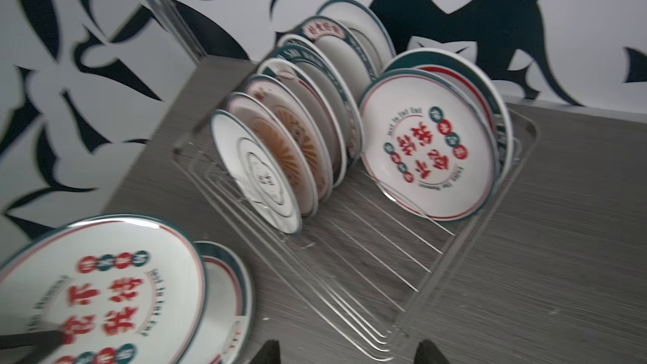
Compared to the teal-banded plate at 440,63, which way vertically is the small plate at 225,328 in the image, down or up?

Down.

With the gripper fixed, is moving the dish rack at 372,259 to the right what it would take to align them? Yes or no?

No.

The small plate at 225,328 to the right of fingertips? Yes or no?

No.

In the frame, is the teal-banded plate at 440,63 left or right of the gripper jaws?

Right.

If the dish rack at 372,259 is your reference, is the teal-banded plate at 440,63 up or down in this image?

Up.

